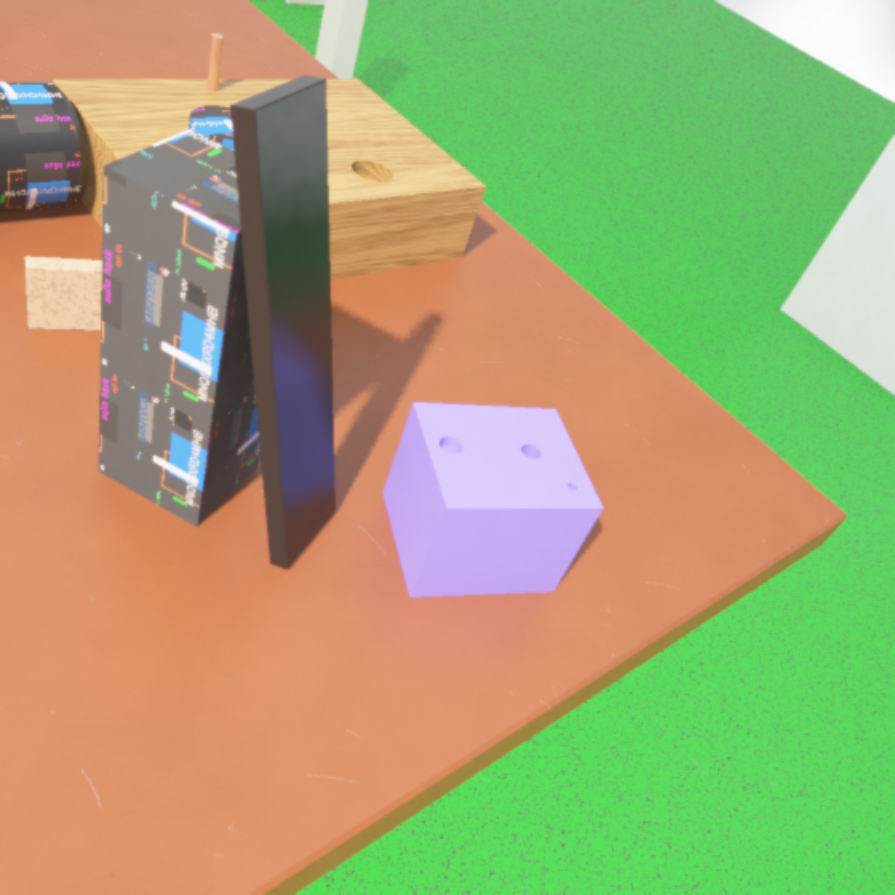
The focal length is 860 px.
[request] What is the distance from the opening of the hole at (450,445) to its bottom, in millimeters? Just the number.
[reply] 5
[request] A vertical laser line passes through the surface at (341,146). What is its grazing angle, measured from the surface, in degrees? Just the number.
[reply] 90
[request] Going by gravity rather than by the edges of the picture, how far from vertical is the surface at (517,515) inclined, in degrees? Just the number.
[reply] 2
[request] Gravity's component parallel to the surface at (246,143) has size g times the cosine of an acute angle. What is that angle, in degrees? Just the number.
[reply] 0
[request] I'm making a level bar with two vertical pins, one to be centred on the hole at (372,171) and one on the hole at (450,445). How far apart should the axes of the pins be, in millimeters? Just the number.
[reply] 243
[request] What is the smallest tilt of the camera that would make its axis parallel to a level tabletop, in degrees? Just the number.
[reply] 41
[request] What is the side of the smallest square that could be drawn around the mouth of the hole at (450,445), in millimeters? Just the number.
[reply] 10
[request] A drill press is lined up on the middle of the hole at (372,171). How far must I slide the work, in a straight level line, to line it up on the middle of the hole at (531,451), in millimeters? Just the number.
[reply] 246
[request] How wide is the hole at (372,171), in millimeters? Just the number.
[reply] 26
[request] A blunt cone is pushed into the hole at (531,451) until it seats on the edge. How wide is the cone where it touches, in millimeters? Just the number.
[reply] 9
